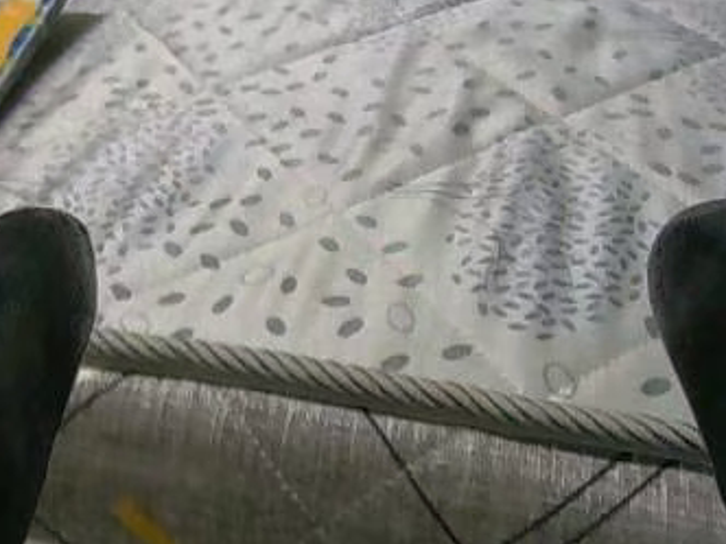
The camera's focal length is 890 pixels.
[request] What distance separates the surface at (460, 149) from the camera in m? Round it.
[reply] Around 0.32 m.
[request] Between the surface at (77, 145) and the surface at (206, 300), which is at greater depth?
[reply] The surface at (77, 145).
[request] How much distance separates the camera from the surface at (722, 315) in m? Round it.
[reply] Around 0.09 m.
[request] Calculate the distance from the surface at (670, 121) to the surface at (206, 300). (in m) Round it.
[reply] Around 0.19 m.
